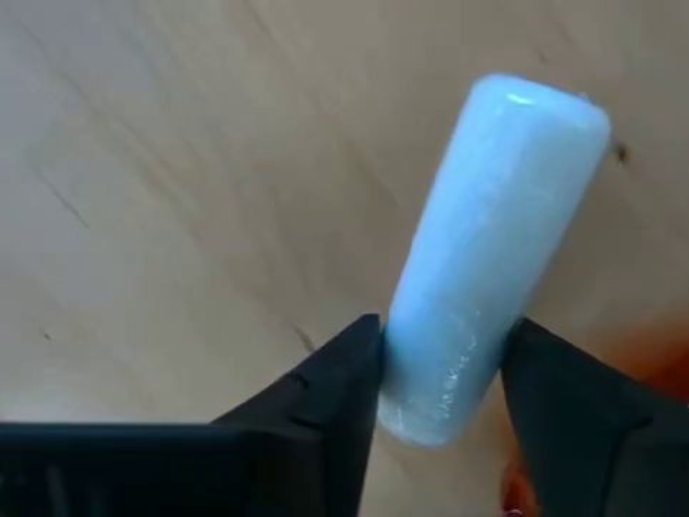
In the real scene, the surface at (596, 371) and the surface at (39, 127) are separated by five inches, point to point.
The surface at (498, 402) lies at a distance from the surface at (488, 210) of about two inches.
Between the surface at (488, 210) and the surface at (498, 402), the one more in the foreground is the surface at (488, 210).
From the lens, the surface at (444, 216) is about three inches away.
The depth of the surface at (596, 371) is three inches.
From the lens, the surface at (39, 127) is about four inches away.
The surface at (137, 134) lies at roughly four inches from the camera.
